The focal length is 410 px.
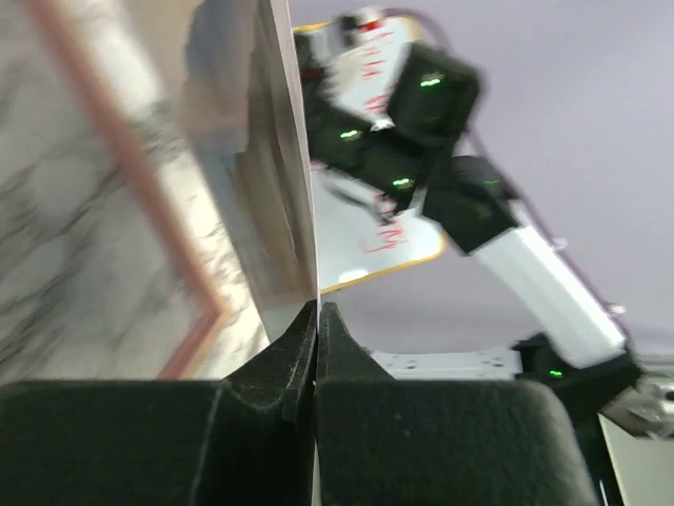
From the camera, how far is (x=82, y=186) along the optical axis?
34.9 cm

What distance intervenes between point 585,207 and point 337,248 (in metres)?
0.405

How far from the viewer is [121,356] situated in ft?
1.217

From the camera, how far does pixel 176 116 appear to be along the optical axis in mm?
464

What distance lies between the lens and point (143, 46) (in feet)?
1.402

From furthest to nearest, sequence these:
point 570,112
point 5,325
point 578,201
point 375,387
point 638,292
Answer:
point 638,292
point 578,201
point 570,112
point 5,325
point 375,387

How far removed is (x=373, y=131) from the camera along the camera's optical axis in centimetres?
35.7

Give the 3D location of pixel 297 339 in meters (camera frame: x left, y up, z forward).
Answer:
(0.011, -0.021, 0.104)

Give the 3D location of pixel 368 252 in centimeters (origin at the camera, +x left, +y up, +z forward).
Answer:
(-4.0, 0.8, 60.9)

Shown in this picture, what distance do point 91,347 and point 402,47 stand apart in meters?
0.509

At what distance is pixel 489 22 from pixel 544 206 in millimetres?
292

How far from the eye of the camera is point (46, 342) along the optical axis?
31.0 centimetres

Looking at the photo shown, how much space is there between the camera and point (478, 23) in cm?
56.2

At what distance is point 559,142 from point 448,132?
14.69 inches

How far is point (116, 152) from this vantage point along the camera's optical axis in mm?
384

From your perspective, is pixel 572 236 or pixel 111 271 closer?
pixel 111 271

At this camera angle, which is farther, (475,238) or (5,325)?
(475,238)

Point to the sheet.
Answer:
(282,158)
